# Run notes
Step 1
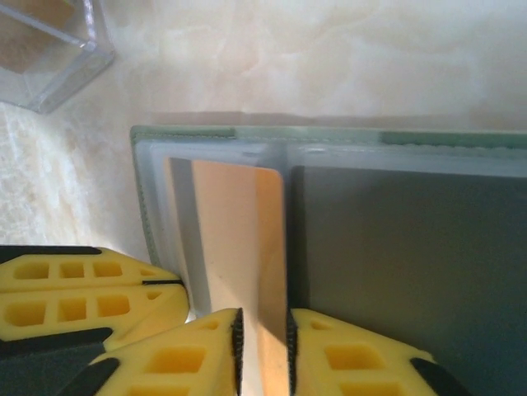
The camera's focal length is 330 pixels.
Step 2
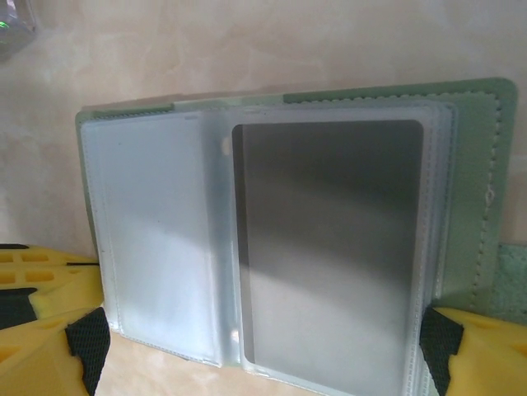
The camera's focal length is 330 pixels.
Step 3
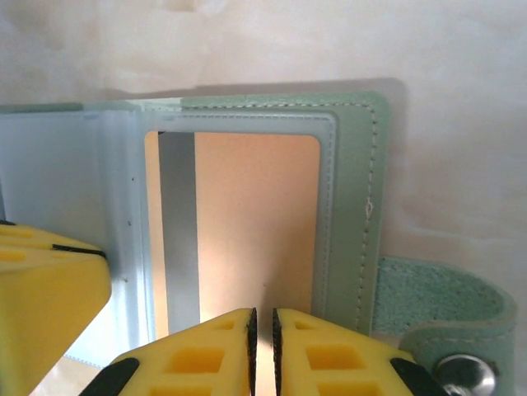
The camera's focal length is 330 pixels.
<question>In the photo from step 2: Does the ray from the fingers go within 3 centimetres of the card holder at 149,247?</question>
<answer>nope</answer>
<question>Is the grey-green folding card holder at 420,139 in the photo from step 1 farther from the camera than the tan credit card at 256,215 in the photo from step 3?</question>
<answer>nope</answer>
